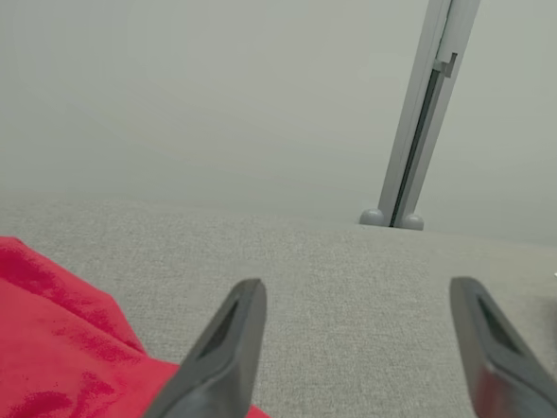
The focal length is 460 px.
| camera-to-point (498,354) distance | 7 cm |
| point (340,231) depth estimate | 42 cm |
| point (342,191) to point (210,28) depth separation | 11 cm |
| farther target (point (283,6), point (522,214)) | Point (522,214) |
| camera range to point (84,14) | 66 cm |
